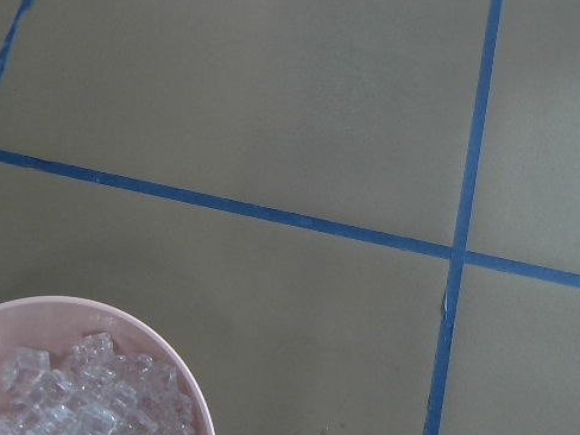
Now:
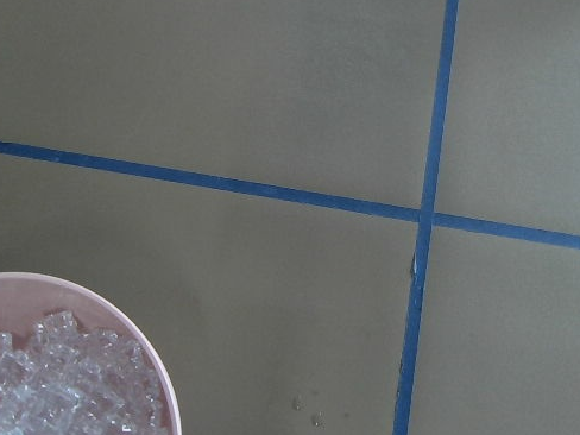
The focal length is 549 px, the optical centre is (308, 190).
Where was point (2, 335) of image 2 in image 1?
[41, 354]
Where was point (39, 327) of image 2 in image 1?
[78, 348]
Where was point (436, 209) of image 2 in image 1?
[468, 248]
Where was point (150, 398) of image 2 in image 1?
[182, 424]
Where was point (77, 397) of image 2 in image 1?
[113, 420]
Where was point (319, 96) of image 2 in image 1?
[356, 130]
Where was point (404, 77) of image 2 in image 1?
[440, 115]
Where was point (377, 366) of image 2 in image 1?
[405, 402]
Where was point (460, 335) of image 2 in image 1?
[488, 375]
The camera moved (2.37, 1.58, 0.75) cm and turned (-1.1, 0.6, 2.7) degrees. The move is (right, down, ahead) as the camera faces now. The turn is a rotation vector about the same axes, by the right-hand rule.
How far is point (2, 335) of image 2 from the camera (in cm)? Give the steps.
In image 1: (41, 354)
Lens distortion: small
With the camera's turn undone = (41, 354) rotated by (1.1, -0.6, -2.7) degrees = (43, 356)
Parallax in x = 43 - 2 = 41 px
Pixels from centre = 43 - 308 = -265 px
Depth = (focal length * move right - pixels from centre * move ahead) / parallax = (549 * 2.37 - (-265) * 0.75) / 41 = (1301.13 - (-198.75)) / 41 = 1499.88 / 41 = 36.6 cm
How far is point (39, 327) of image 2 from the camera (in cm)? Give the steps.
In image 1: (78, 348)
Lens distortion: small
With the camera's turn undone = (78, 348) rotated by (1.1, -0.6, -2.7) degrees = (80, 348)
Parallax in x = 80 - 39 = 41 px
Pixels from centre = 80 - 308 = -228 px
Depth = (focal length * move right - pixels from centre * move ahead) / parallax = (549 * 2.37 - (-228) * 0.75) / 41 = (1301.13 - (-171)) / 41 = 1472.13 / 41 = 35.9 cm
